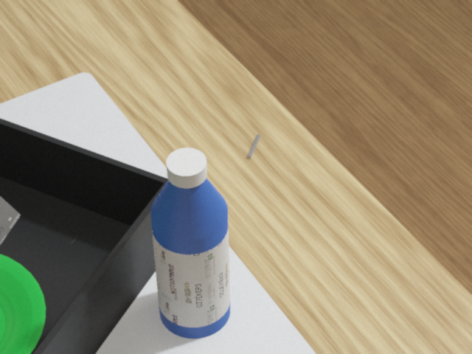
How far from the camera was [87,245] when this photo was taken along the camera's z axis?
1.148m

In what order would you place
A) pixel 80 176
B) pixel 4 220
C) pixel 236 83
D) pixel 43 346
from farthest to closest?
pixel 236 83 > pixel 80 176 > pixel 4 220 > pixel 43 346

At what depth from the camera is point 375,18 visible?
264.9cm

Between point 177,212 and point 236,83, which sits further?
point 236,83

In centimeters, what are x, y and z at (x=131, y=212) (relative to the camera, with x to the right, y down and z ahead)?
(-9.2, 3.1, 115.0)

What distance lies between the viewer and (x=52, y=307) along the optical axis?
1.099 metres

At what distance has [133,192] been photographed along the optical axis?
1129 millimetres

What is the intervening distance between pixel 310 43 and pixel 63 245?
1516 millimetres

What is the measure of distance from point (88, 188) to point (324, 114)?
1.332m

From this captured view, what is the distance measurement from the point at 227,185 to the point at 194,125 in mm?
88

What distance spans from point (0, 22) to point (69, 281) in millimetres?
376

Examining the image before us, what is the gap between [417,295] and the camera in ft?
3.635

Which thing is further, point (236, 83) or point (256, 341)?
point (236, 83)

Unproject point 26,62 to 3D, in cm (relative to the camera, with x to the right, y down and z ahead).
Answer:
(-21.3, -11.7, 133.1)

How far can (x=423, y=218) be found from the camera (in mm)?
2258

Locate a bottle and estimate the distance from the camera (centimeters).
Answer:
(191, 248), 99.9 centimeters

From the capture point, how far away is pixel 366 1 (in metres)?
2.691

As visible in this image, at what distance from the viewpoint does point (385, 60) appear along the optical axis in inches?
100.64
